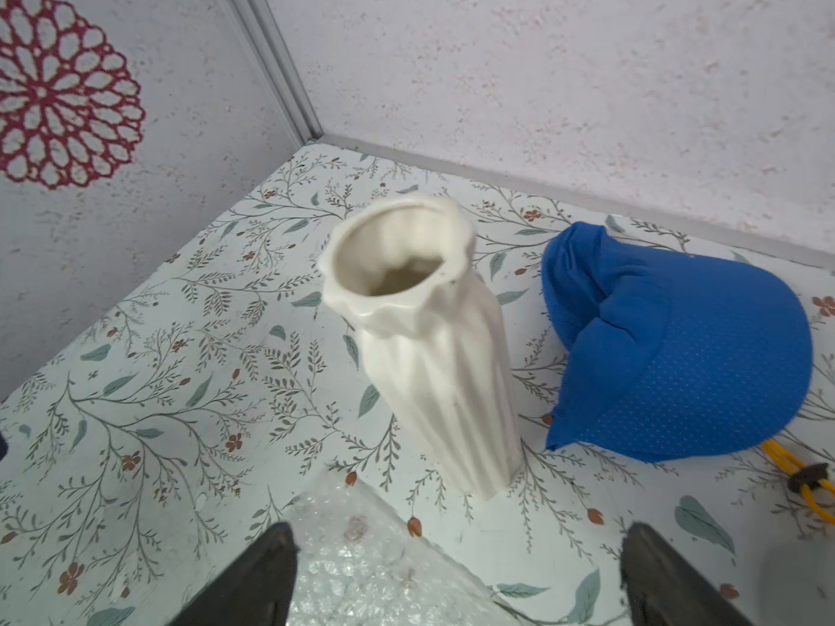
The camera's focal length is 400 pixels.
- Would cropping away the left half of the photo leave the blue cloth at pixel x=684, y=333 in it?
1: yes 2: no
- 1
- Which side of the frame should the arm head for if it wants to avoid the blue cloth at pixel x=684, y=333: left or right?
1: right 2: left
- 2
